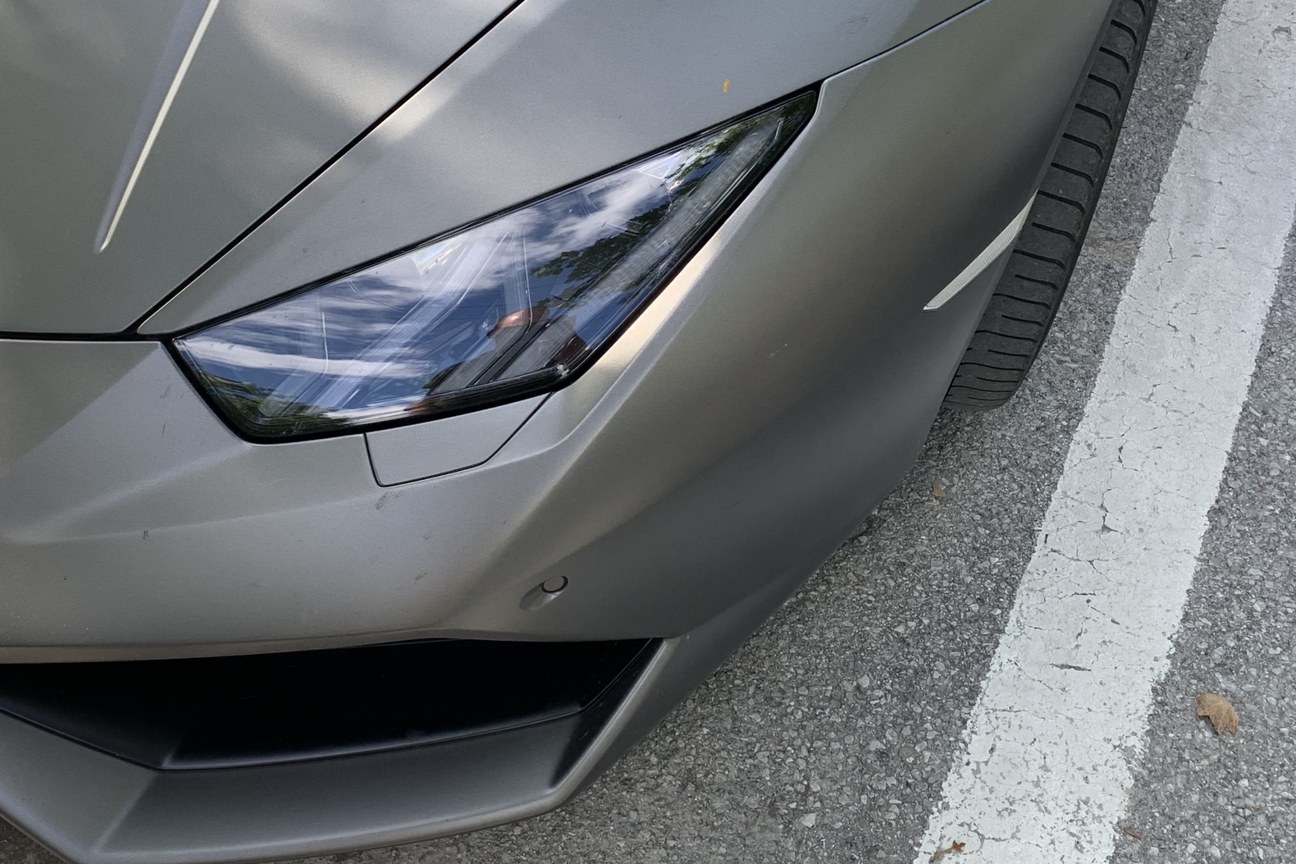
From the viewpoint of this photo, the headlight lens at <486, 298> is 135.3 cm away.
